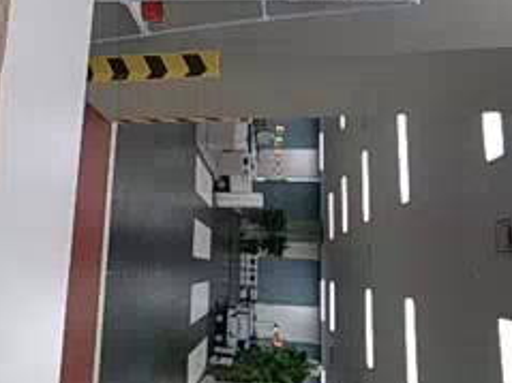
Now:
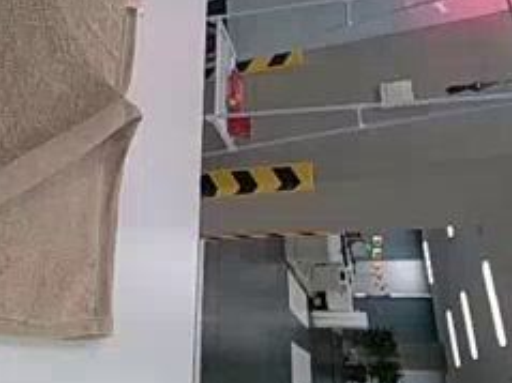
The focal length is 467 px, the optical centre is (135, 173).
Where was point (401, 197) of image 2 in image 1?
[294, 88]
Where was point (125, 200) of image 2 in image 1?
[15, 64]
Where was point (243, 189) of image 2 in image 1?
[154, 74]
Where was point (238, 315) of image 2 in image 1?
[147, 194]
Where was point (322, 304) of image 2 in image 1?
[225, 187]
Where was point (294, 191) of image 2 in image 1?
[201, 78]
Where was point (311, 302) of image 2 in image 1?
[216, 185]
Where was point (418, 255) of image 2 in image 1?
[314, 145]
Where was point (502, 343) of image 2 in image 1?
[366, 219]
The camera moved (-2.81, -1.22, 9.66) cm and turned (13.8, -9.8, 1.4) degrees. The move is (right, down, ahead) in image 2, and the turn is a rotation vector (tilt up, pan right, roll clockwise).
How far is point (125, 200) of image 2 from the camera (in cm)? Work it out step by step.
In image 1: (15, 64)
Lens distortion: small
With the camera's turn undone = (15, 64) rotated by (-13.8, 9.8, -1.4) degrees = (98, 182)
Shift in x = 98 − 125 = -27 px
Pixels from centre = 98 − 135 = -37 px
Depth = (focal length × move right − pixels from centre × move ahead) / shift = (467 × (-2.81) − (-37) × 9.66) / (-27) = (-1312.27 − (-357.42)) / (-27) = -954.85 / (-27) = 35.4 cm
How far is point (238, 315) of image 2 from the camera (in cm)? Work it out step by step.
In image 1: (147, 194)
Lens distortion: small
With the camera's turn undone = (147, 194) rotated by (-13.8, 9.8, -1.4) degrees = (233, 311)
Shift in x = 233 − 238 = -5 px, too small to triangulate
Estimated depth ≈ 381.2 cm
